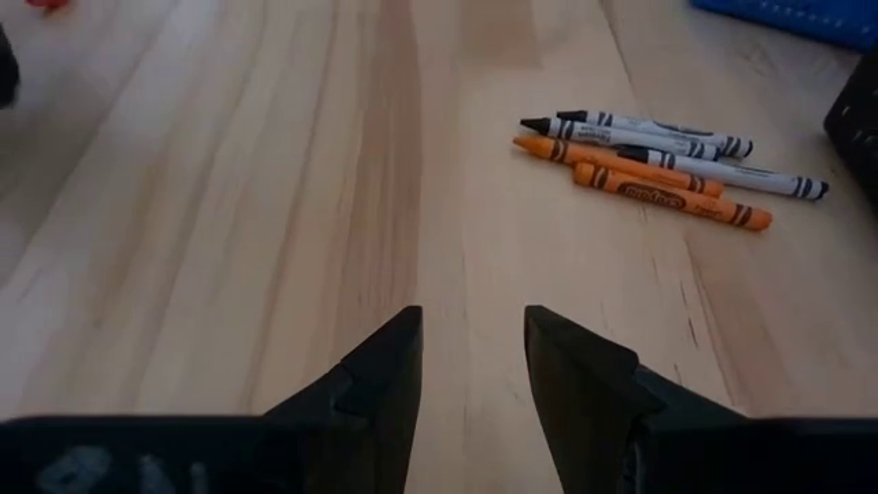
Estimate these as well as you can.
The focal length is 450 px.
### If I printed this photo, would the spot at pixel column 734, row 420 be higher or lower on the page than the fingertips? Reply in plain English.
The spot at pixel column 734, row 420 is lower in the photo.

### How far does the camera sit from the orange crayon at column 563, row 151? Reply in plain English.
The distance between the lens and the orange crayon at column 563, row 151 is 198 mm.

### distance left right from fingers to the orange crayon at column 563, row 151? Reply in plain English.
Compared with the fingertips, the orange crayon at column 563, row 151 sits off to the side by 43 mm right.

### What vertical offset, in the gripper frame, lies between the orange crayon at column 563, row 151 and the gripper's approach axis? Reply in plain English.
In the end effector frame, the vertical misalignment between the approach axis and the orange crayon at column 563, row 151 is 29 mm up.

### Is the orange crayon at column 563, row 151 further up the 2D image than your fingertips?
Yes.

